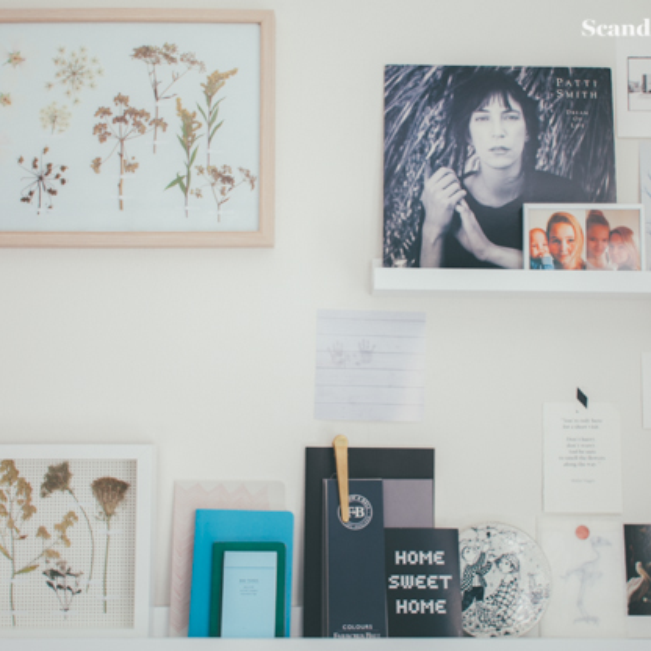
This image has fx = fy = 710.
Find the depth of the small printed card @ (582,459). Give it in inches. 38.3 inches
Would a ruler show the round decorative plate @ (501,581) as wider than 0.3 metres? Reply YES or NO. NO
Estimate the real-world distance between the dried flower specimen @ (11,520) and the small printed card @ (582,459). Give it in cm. 77.1 centimetres
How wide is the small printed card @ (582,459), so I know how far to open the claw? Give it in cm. 10.3 centimetres
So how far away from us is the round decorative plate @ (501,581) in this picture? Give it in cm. 94.8 centimetres
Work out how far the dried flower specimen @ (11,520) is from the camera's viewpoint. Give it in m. 0.946 metres
